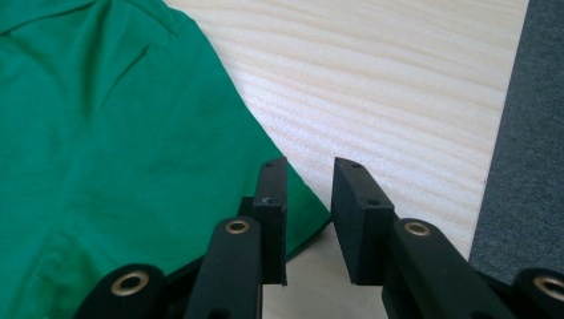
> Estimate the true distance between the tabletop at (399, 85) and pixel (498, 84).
I get 2.0 inches.
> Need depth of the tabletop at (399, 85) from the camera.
Roughly 5.7 inches.
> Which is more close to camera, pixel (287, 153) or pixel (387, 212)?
Pixel (387, 212) is nearer.
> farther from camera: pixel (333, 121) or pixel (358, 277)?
It's pixel (333, 121).
